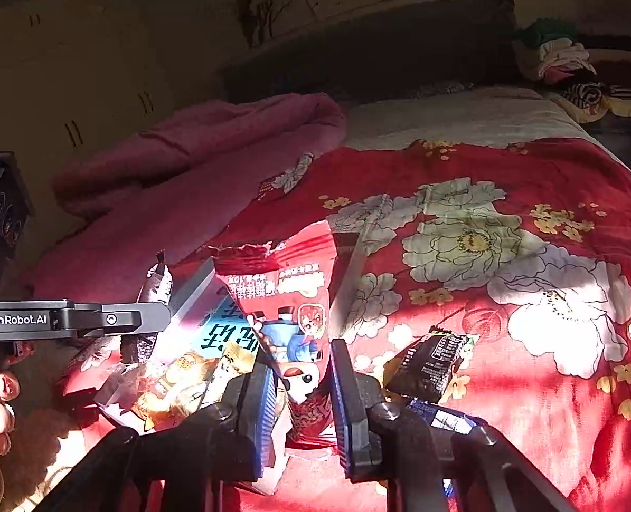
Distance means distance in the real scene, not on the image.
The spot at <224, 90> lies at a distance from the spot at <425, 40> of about 1.6 m.
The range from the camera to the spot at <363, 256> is 0.4 m.
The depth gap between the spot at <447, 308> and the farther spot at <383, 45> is 1.5 m.
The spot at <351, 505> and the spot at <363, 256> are 0.3 m apart.
